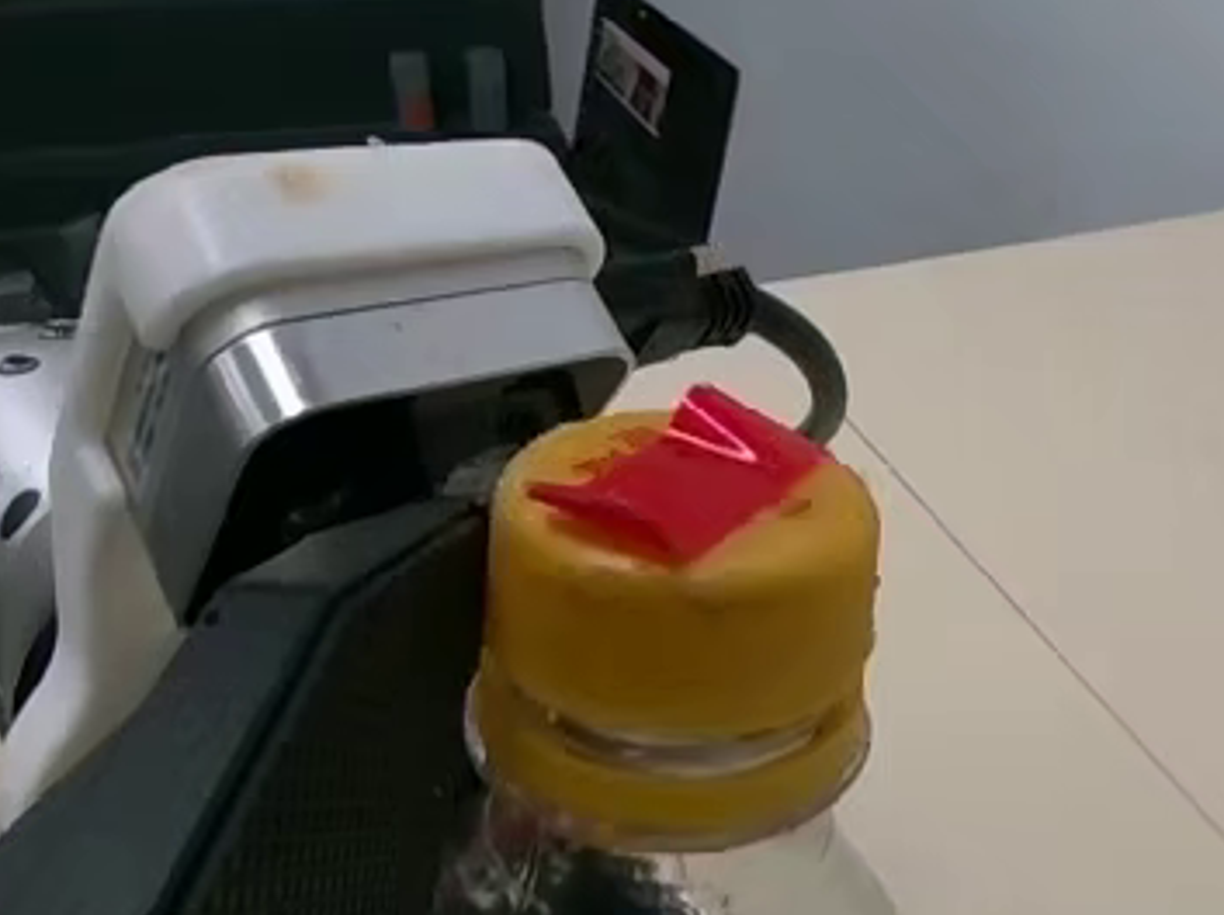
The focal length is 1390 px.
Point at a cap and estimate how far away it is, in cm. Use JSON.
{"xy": [681, 556], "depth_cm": 8.9}
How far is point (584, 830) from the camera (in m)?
0.10
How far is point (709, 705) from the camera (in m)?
0.09
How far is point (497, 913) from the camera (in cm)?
10.6
